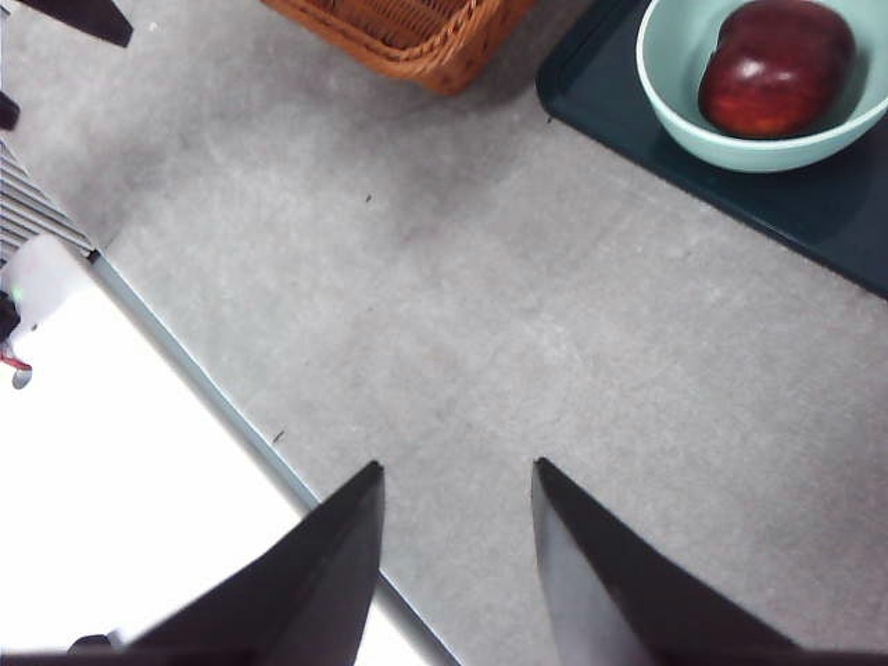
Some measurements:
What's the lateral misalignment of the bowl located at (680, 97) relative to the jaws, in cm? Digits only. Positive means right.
11.6
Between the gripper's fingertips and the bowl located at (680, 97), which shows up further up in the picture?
The bowl located at (680, 97).
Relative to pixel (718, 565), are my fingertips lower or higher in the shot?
Higher.
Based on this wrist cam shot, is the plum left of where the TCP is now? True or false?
False.
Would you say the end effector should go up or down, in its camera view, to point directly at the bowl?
up
